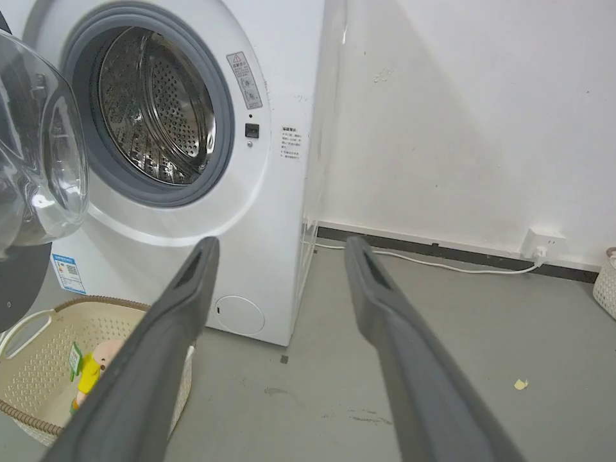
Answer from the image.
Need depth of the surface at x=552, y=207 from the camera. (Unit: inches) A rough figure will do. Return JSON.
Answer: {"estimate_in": 39}
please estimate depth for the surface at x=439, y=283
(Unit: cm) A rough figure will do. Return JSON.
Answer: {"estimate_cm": 100}
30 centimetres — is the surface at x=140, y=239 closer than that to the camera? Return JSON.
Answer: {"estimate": false}
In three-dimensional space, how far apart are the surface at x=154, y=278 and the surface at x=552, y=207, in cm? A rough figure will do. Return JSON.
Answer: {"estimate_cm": 112}
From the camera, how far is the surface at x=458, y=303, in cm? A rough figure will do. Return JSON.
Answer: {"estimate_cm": 93}
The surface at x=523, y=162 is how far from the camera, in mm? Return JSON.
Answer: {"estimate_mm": 940}
